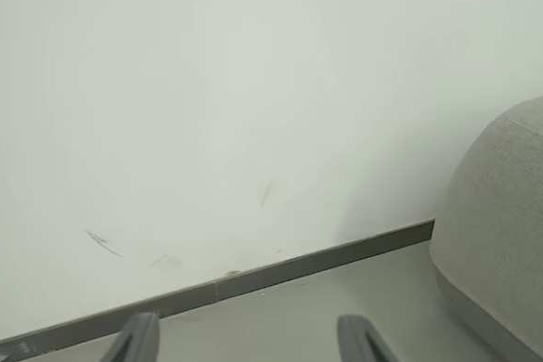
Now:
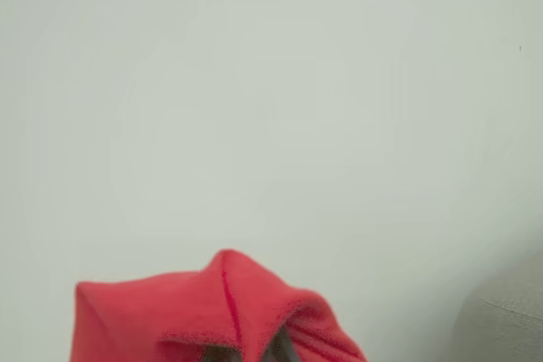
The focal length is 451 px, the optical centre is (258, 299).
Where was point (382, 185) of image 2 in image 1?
out of view
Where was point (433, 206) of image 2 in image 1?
[490, 20]
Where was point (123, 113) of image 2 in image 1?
out of view
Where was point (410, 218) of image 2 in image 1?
[461, 27]
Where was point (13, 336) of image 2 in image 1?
[11, 48]
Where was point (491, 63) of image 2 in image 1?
out of view
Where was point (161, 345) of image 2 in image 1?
moved
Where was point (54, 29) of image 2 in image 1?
out of view
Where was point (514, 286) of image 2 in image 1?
out of view
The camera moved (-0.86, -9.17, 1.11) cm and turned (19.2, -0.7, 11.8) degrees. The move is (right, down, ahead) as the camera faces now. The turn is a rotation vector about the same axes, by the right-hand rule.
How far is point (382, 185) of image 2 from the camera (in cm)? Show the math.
In image 1: out of view, so can't triangulate
Estimated depth ≈ 73.2 cm
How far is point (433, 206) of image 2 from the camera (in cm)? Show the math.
In image 1: (490, 20)
Lens distortion: too large to triangulate
Estimated depth ≈ 79.1 cm
